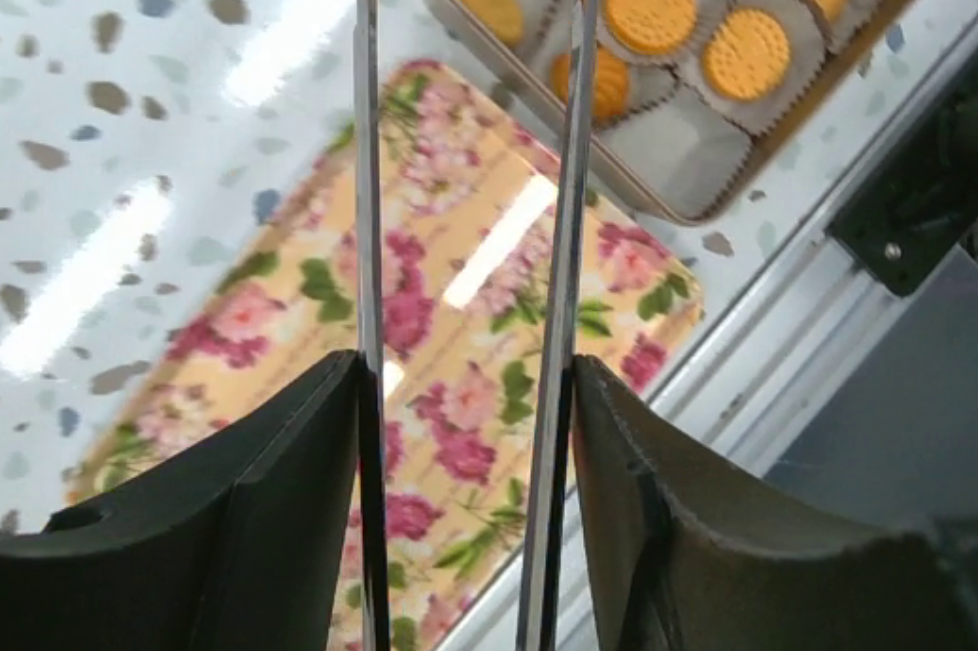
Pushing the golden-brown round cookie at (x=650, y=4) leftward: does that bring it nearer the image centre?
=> yes
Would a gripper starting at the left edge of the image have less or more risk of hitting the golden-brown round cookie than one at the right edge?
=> less
